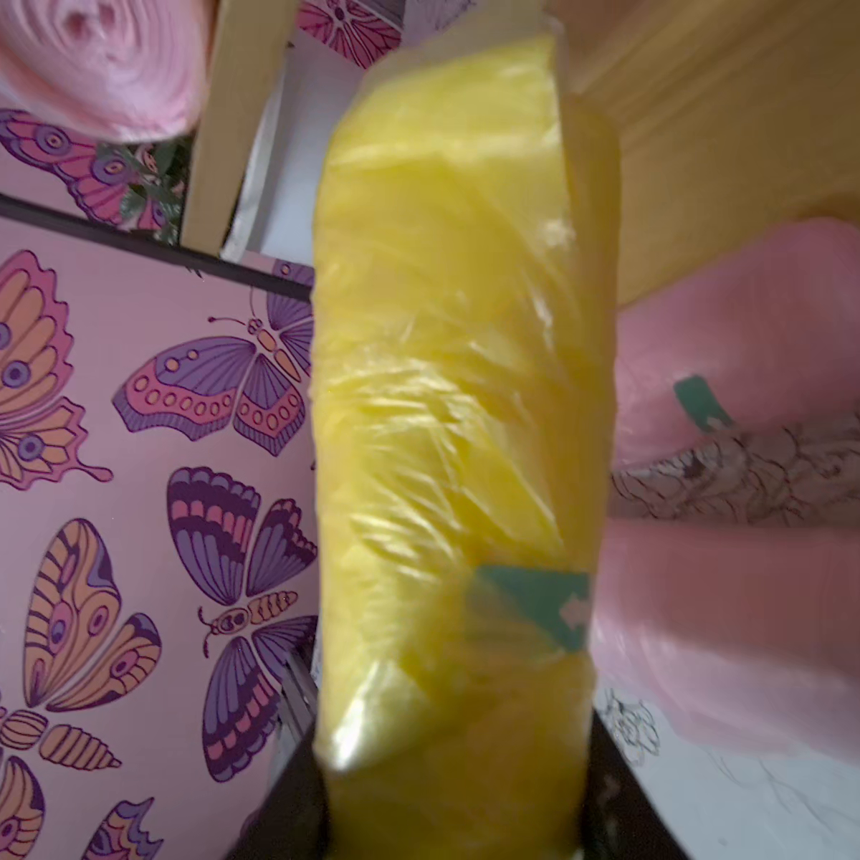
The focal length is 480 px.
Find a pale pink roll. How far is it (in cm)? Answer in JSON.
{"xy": [764, 342], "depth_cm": 13.1}
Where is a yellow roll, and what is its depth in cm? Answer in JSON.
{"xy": [468, 198], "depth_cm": 6.9}
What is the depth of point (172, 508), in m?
0.489
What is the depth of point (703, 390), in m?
0.144
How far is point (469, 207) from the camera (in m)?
0.069
